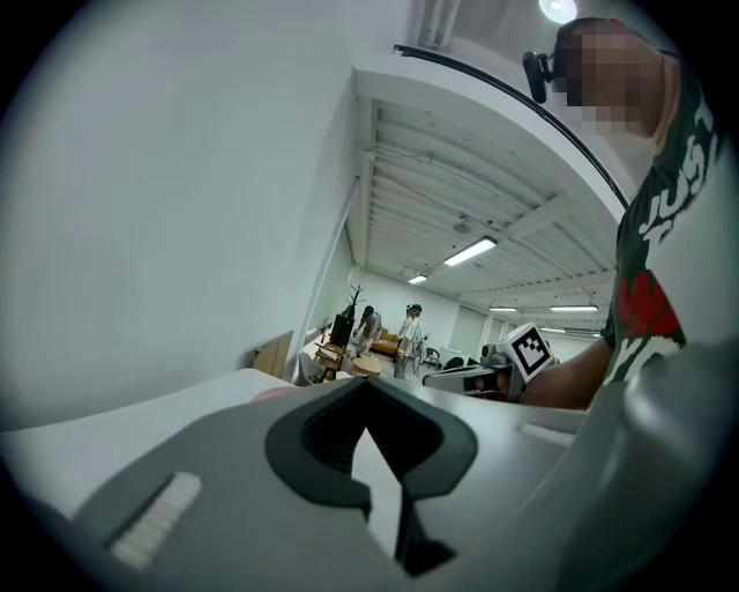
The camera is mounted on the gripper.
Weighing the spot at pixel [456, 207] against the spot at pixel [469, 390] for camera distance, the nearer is the spot at pixel [469, 390].
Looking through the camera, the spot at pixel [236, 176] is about 39 cm away.
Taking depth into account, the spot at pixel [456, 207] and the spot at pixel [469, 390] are 234 cm apart.
